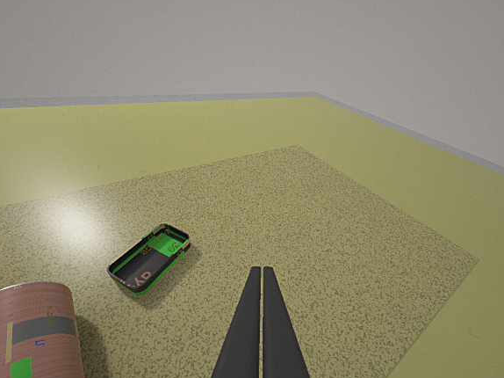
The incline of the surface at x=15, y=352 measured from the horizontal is 20 deg.
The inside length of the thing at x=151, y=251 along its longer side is 0.07 m.
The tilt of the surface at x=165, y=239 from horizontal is 0 deg.
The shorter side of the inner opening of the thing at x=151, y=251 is 0.04 m.
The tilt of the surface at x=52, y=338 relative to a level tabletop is 52 deg.
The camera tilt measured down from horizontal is 36 deg.
